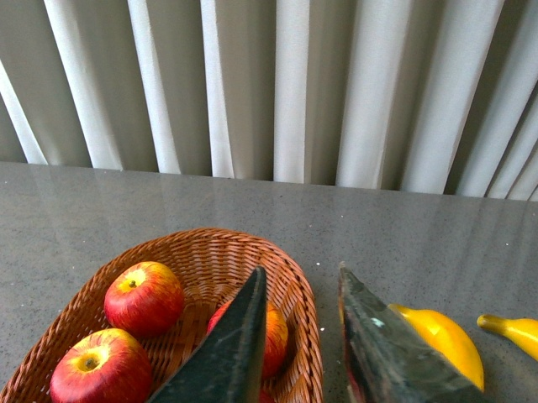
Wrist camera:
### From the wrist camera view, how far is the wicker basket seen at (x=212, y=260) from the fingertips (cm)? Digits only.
33.2

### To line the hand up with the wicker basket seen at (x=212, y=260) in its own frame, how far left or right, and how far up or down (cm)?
left: 7.9 / down: 20.0

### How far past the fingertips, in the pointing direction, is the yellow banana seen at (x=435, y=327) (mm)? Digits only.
159

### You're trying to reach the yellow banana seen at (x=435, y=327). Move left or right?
right

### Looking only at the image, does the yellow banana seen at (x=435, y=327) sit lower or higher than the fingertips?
lower

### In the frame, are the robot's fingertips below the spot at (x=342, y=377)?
no

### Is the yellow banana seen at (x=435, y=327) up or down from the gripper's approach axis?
down

